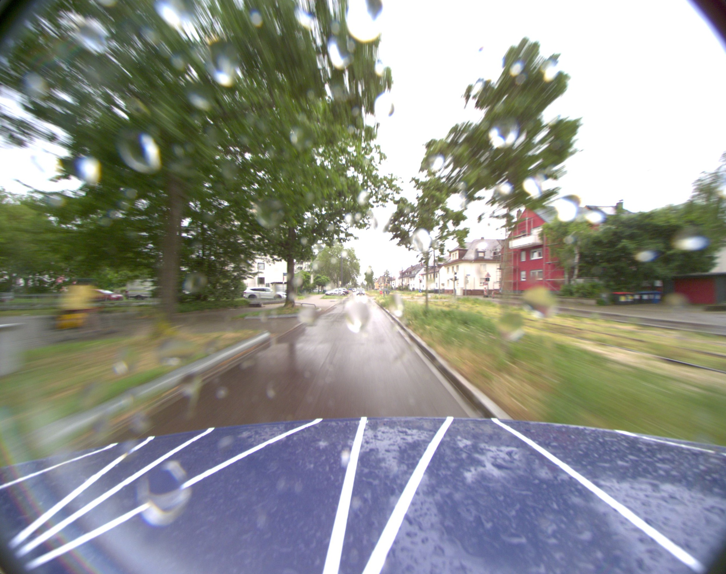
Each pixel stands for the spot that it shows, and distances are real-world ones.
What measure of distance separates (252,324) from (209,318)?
3233 millimetres

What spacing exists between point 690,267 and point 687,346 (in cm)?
2421

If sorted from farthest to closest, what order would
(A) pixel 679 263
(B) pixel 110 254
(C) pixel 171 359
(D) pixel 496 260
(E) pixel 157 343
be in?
(D) pixel 496 260, (A) pixel 679 263, (B) pixel 110 254, (E) pixel 157 343, (C) pixel 171 359

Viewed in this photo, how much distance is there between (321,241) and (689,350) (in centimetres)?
1628

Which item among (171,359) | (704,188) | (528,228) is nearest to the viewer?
(171,359)

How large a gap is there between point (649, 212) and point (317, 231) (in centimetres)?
2612

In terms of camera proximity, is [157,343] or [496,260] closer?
[157,343]

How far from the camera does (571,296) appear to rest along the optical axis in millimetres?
24846

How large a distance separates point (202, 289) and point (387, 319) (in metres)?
11.2

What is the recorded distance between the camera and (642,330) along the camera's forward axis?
9.73 metres

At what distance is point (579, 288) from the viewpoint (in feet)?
75.7

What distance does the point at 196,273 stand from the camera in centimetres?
1460

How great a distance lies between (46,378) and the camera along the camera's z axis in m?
4.11

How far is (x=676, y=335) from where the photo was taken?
852cm

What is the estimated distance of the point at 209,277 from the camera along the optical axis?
16182 millimetres

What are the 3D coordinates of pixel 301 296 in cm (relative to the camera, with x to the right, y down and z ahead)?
(-968, 110, 3911)

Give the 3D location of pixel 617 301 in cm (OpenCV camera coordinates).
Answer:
(2117, 100, 2133)

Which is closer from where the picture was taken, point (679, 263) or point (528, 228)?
point (679, 263)

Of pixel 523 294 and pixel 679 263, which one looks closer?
pixel 679 263

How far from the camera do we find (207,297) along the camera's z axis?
51.4 ft

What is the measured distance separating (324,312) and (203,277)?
7.76 m

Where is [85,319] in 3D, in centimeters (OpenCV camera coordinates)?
(-790, 85, 723)

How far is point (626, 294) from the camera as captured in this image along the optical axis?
21023 millimetres
